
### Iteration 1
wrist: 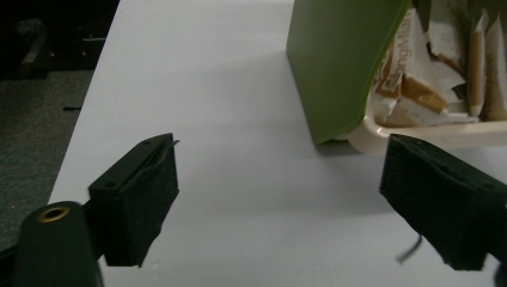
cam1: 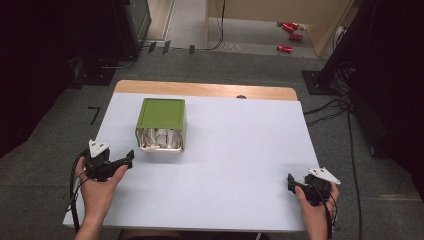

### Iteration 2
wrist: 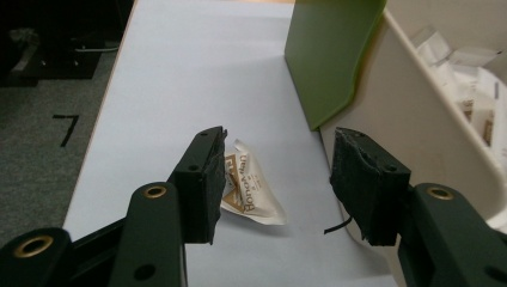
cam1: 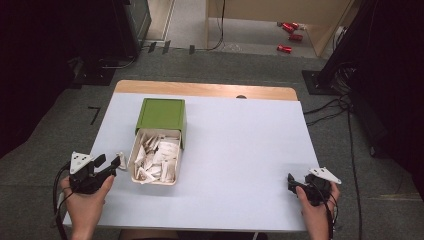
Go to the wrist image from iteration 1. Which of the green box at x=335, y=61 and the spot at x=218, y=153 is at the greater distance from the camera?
The spot at x=218, y=153.
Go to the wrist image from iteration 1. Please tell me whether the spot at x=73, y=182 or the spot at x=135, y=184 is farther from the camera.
The spot at x=73, y=182 is more distant.
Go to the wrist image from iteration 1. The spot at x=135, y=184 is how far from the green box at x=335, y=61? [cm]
About 12.7 cm apart.
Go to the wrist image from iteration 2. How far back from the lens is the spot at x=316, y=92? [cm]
Roughly 21.5 cm.
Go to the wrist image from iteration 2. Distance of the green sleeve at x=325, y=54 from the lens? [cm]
I'd estimate 19.4 cm.
